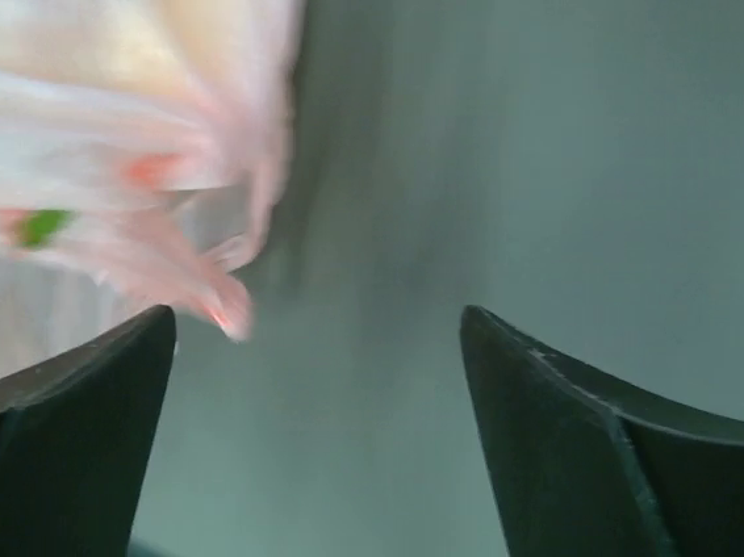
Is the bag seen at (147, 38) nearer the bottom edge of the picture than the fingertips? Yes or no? No.
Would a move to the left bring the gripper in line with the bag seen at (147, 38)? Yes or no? yes
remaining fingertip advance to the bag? Approx. 13.1 cm.
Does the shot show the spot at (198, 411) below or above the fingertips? Below.
